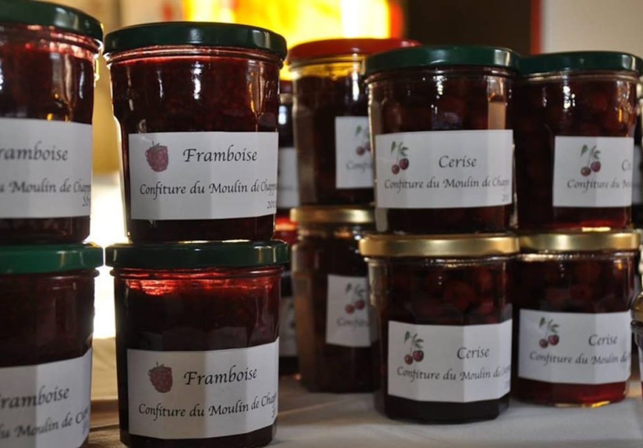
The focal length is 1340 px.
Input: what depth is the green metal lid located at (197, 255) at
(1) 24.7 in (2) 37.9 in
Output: (1)
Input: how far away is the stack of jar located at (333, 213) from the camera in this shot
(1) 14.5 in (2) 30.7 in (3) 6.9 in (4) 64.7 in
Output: (2)
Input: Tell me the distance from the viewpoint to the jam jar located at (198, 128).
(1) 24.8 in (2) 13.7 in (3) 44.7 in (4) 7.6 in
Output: (1)
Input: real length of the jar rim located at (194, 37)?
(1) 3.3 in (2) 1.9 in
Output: (1)
